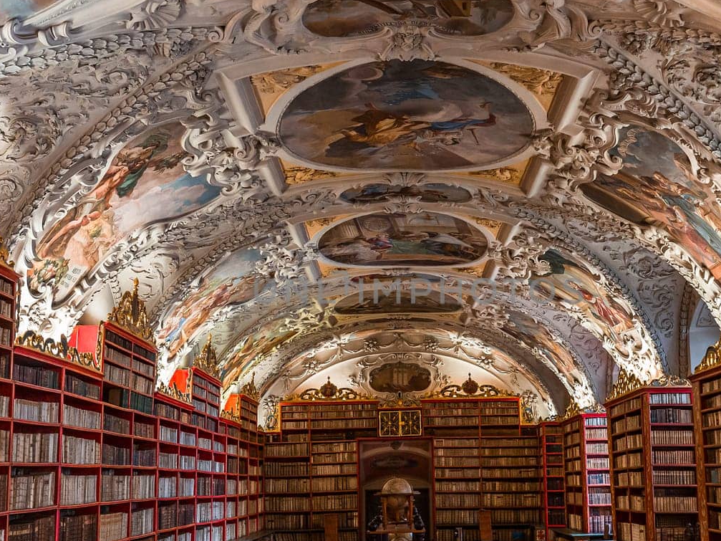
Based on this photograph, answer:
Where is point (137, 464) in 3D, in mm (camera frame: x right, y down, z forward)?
(-3548, 3103, 15338)

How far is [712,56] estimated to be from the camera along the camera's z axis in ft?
28.2

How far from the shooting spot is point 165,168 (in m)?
11.6

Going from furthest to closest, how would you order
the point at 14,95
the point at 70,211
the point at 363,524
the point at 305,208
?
1. the point at 363,524
2. the point at 305,208
3. the point at 70,211
4. the point at 14,95

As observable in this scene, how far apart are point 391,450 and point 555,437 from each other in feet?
15.9

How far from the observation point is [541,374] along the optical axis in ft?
88.7

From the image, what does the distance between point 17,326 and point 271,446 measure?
1888 centimetres

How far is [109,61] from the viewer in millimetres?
8745

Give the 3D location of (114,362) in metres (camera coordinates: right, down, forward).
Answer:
(-3.56, 1.33, 13.95)

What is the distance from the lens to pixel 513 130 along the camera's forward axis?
11.6 m

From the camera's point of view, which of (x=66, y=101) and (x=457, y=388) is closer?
(x=66, y=101)

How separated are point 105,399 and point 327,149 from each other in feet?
16.1

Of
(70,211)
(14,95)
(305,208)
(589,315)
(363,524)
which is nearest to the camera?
(14,95)

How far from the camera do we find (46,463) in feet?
36.3

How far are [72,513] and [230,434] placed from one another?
11695mm

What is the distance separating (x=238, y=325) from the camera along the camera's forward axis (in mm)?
21333

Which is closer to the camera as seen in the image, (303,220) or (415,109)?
(415,109)

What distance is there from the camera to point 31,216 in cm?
998

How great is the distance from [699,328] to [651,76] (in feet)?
25.4

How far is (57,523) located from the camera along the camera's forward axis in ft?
36.9

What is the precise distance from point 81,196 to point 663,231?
732 centimetres

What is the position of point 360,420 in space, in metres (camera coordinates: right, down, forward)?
(0.01, 4.49, 28.43)

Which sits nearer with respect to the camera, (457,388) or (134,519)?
(134,519)
